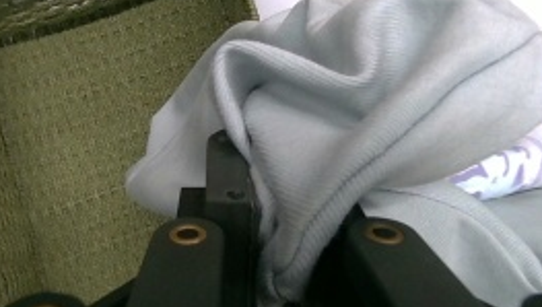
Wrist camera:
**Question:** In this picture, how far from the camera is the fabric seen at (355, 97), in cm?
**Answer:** 8.8 centimeters

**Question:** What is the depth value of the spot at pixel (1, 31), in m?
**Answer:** 0.405 meters

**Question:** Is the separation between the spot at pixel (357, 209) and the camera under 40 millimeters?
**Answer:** No

